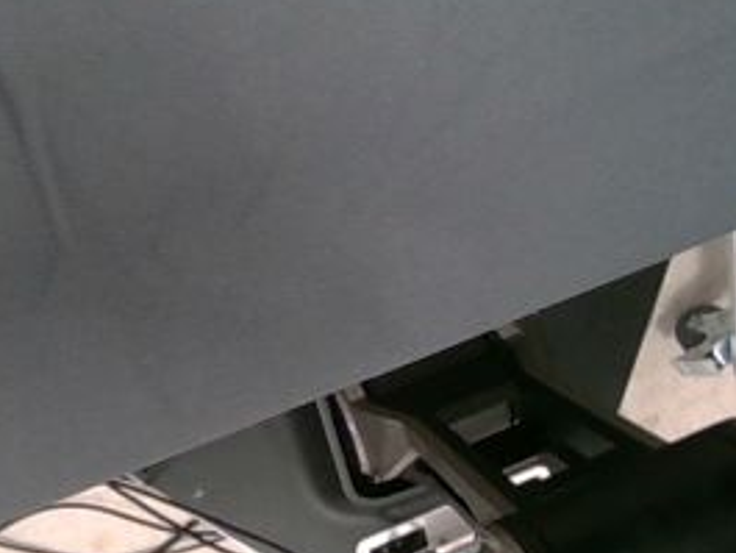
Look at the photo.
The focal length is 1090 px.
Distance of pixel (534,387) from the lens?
approx. 88.5 cm
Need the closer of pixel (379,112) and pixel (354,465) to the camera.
pixel (379,112)
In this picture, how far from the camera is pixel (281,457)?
approx. 99.8 cm
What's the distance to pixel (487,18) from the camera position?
approx. 26.9 cm
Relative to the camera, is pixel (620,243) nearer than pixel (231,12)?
nope
